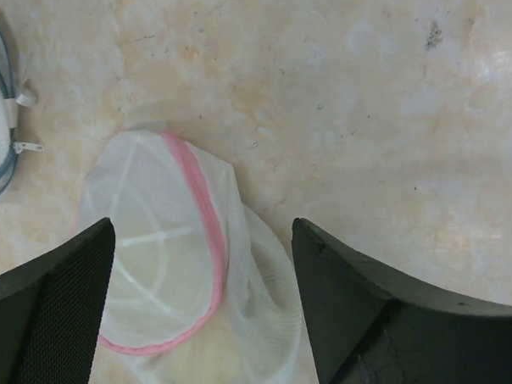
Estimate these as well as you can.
How much more must the gripper move forward for its fingers to be level with the bag at 164,241? In m, please.
0.034 m along the approach axis.
Does the bag at 164,241 sit on the left-hand side of the gripper in this picture? (yes/no)
Yes.
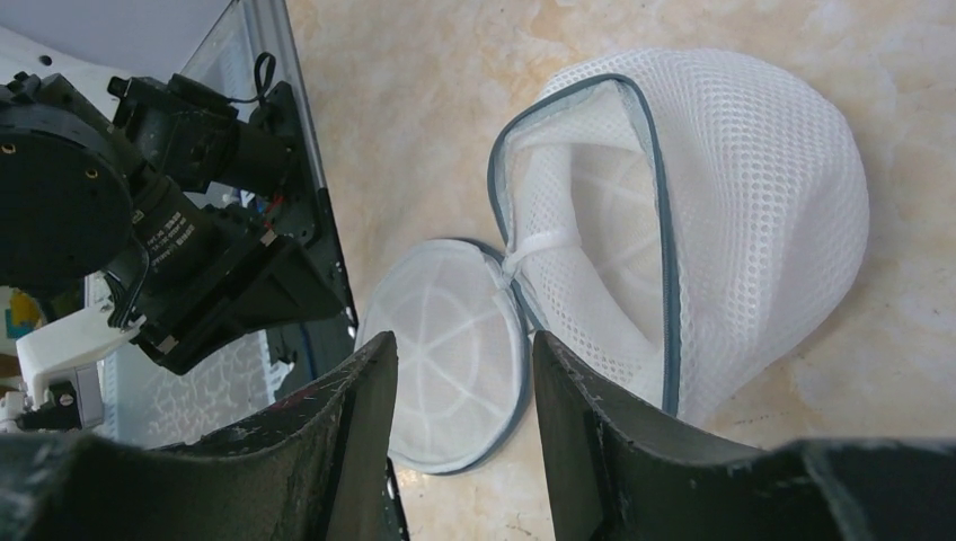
How much more must the gripper move forward for its fingers to be level with the bag at 722,192? In m, please.
0.068 m along the approach axis.
Does the lid at 451,349 sit on the left-hand side of the gripper in this picture? (yes/no)
Yes.
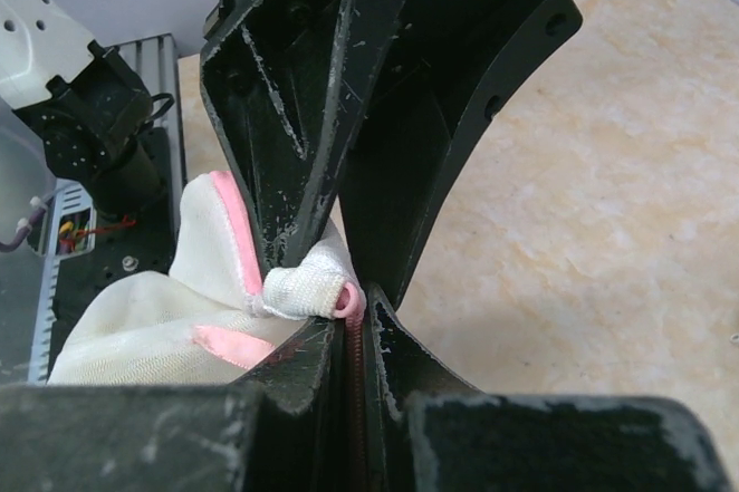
Does the bag at 137,336 sit on the left-hand side of the gripper in this picture? (yes/no)
Yes.
